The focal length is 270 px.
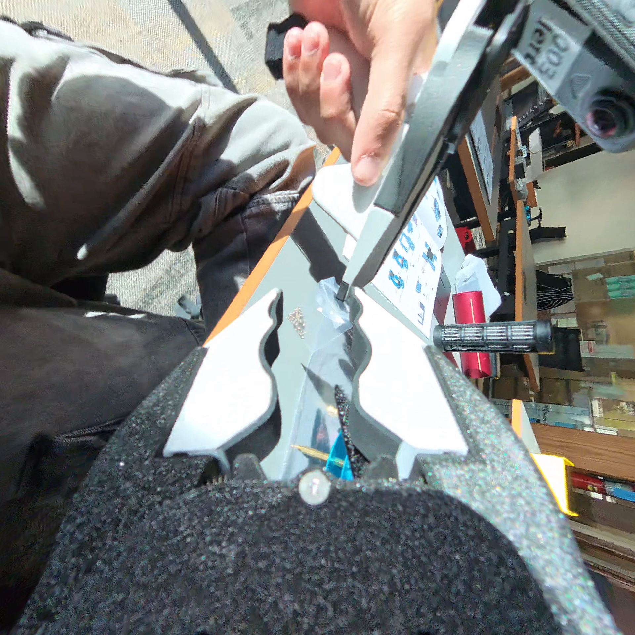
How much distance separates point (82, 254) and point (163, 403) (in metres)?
0.315

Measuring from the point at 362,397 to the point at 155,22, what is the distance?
4.820 feet

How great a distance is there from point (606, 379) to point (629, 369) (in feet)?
0.845

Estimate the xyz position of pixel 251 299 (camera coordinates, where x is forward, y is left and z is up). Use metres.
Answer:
(0.241, 0.059, 0.017)

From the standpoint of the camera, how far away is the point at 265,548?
1.72 inches

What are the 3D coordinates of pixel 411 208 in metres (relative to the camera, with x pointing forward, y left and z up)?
(0.173, -0.061, 0.070)

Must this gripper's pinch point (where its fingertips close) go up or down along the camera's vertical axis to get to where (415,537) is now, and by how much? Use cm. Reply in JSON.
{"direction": "down", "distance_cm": 5.2}

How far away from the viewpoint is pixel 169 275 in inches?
35.13

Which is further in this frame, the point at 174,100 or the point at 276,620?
the point at 174,100

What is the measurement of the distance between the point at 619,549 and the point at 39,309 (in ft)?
23.334

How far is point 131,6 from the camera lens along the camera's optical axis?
34.39 inches

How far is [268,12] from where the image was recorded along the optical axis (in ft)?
4.281

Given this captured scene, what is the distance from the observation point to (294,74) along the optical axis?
15.5 centimetres

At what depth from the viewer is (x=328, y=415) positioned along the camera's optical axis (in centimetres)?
29.8

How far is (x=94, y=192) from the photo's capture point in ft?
0.857

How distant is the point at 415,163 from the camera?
0.403ft

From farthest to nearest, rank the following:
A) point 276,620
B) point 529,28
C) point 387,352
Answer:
point 529,28
point 387,352
point 276,620

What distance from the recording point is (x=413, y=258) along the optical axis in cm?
48.6

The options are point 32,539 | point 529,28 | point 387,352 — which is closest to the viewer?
point 387,352

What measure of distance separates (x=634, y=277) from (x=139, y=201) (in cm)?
587.0

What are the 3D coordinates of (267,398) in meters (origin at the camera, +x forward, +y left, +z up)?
(0.074, 0.014, -0.022)

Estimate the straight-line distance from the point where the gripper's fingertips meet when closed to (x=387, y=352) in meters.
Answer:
0.072

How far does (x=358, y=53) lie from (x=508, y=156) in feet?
11.286

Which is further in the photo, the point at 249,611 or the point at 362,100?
the point at 362,100

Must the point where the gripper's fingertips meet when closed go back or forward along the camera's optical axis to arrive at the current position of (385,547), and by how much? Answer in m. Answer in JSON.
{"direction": "back", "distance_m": 0.108}

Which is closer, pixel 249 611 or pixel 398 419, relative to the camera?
pixel 249 611

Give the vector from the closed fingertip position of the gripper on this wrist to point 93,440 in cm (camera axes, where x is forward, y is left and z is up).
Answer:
(10.5, 21.6, -13.4)
